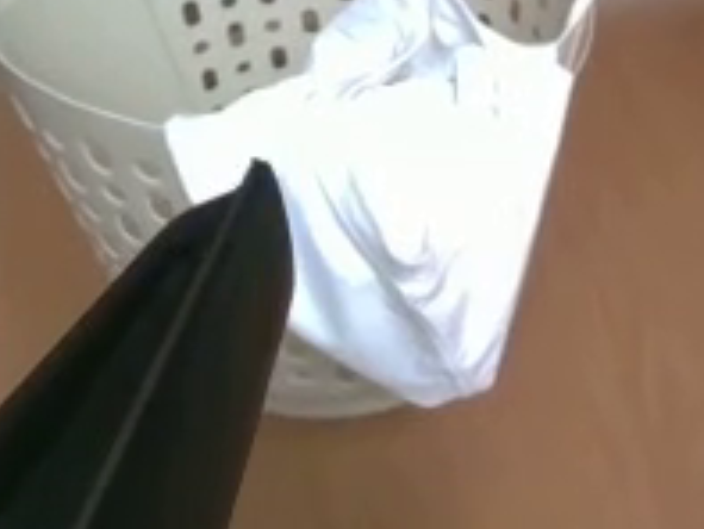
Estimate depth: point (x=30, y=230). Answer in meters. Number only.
1.129
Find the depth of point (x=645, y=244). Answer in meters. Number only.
1.050
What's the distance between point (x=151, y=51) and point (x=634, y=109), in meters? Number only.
0.480
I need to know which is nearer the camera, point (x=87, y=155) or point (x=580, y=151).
point (x=87, y=155)
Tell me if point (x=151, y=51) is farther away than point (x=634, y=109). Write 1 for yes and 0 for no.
0
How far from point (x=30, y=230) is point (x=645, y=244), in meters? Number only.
0.554
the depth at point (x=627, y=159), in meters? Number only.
1.132
